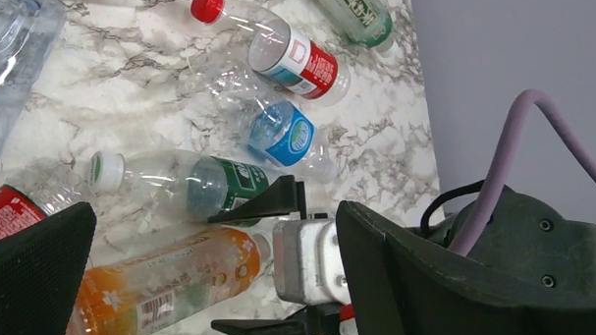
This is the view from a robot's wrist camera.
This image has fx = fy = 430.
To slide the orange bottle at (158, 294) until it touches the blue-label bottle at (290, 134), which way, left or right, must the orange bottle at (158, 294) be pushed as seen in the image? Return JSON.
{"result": "right"}
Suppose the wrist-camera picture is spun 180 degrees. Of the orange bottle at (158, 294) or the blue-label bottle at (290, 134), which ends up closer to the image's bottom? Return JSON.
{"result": "the blue-label bottle"}
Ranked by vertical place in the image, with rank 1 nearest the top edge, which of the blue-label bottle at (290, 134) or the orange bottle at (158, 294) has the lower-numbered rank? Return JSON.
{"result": "the blue-label bottle"}
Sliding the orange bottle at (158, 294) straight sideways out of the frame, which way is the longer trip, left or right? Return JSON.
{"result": "right"}
